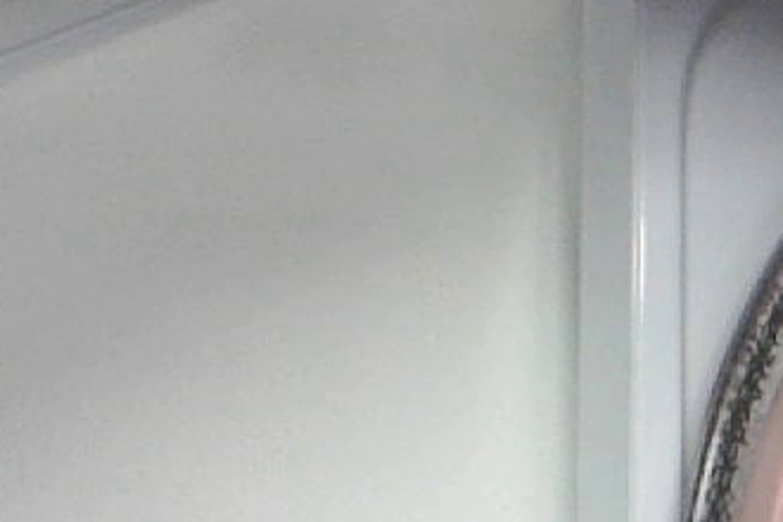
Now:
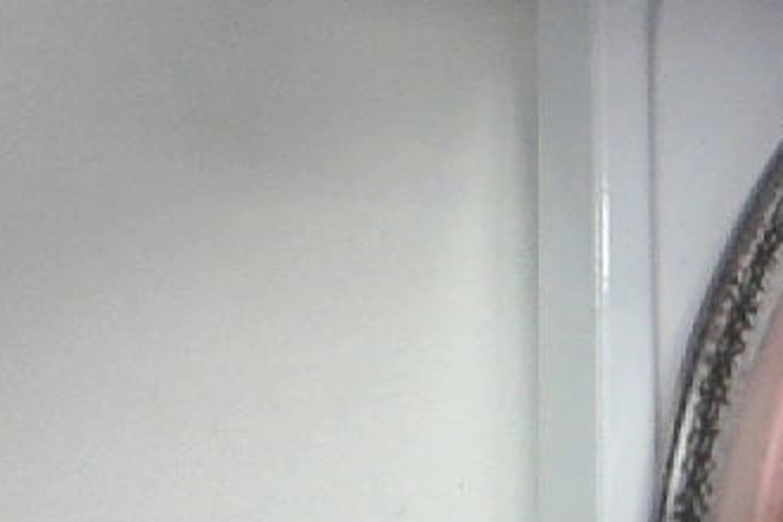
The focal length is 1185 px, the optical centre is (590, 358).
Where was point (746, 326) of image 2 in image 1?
[762, 376]
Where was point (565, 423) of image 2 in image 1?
[602, 456]
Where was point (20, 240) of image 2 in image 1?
[127, 286]
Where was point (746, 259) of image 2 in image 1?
[763, 318]
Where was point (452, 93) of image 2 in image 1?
[503, 159]
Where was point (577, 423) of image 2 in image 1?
[614, 457]
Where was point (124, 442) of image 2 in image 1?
[213, 465]
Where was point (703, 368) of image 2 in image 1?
[725, 413]
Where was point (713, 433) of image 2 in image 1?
[732, 469]
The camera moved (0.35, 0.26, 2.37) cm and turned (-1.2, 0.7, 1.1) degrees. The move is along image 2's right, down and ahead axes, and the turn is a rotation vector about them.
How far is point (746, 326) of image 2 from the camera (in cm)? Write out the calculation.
Match in image 1: (762, 376)
Lens distortion: small
Corrected for the turn = (762, 376) rotated by (1.2, -0.7, -1.1) degrees = (747, 348)
Disparity in y = 348 - 326 = 22 px
Pixels from centre = 348 - 358 = -10 px
Depth = (focal length * move down - pixels from centre * move ahead) / disparity = (1185 * 0.26 - (-10) * 2.37) / 22 = (308.1 - (-23.7)) / 22 = 331.8 / 22 = 15.1 cm
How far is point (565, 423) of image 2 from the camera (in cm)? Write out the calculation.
Match in image 1: (602, 456)
Lens distortion: small
Corrected for the turn = (602, 456) rotated by (1.2, -0.7, -1.1) degrees = (589, 431)
Disparity in x = 589 - 565 = 24 px
Pixels from centre = 589 - 590 = -1 px
Depth = (focal length * move right - pixels from centre * move ahead) / disparity = (1185 * 0.35 - (-1) * 2.37) / 24 = (414.75 - (-2.37)) / 24 = 417.12 / 24 = 17.4 cm
